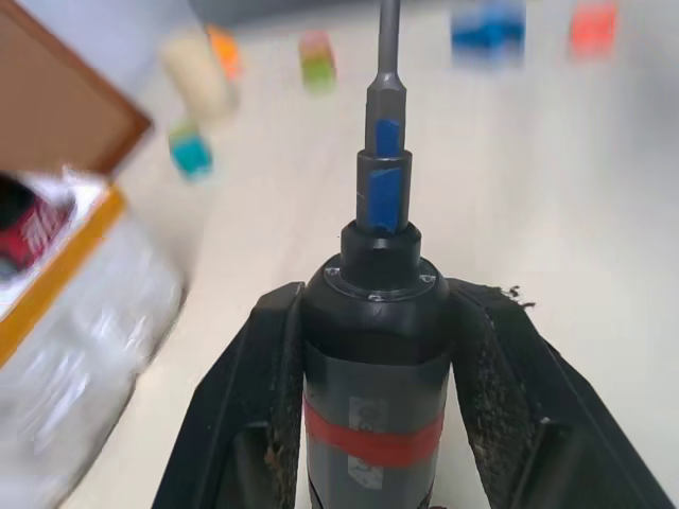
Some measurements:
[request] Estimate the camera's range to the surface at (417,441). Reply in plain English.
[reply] That's 9.0 cm.
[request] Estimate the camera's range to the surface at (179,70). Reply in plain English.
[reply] That's 43.4 cm.
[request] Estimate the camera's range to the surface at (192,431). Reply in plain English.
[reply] That's 6.2 cm.
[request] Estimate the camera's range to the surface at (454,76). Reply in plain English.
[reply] That's 38.3 cm.
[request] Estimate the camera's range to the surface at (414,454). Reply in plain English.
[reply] That's 9.1 cm.
